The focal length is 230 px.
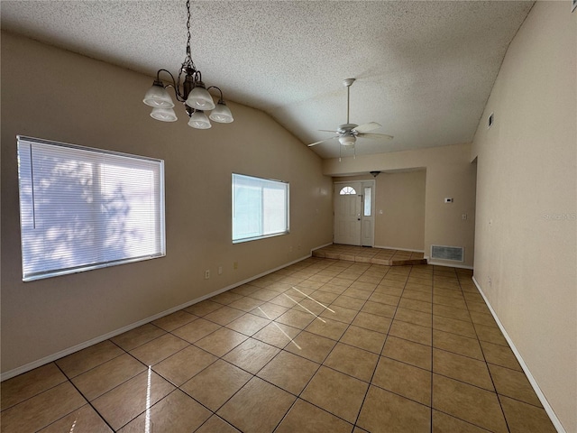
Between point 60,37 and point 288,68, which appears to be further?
point 288,68

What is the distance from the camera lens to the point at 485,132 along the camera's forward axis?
359 centimetres

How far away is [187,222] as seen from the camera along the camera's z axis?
3193 millimetres

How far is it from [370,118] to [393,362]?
387 cm

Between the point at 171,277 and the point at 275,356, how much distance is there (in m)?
1.75

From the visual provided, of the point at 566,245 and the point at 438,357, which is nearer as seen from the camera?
the point at 566,245

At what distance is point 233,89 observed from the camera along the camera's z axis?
3.37 meters

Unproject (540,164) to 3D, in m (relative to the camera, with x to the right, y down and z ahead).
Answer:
(1.93, -0.40, 1.74)

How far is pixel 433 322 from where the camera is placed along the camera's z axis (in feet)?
9.11

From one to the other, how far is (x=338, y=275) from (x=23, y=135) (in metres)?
4.71

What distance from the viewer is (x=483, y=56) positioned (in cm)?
261

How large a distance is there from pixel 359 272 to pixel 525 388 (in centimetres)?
316

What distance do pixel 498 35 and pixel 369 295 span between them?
3.48 meters

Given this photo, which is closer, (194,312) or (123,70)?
(123,70)

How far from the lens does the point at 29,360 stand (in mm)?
1986

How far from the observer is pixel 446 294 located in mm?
3645

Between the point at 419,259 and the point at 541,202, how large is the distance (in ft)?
13.8

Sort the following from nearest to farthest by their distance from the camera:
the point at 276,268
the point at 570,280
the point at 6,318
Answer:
the point at 570,280, the point at 6,318, the point at 276,268

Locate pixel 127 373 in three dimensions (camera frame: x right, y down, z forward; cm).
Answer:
(-140, 136, 196)

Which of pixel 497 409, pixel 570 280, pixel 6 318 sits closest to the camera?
pixel 570 280

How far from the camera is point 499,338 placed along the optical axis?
2420 mm

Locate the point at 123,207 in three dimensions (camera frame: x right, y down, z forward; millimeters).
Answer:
(-1873, -108, 2578)

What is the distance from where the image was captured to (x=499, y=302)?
2650mm
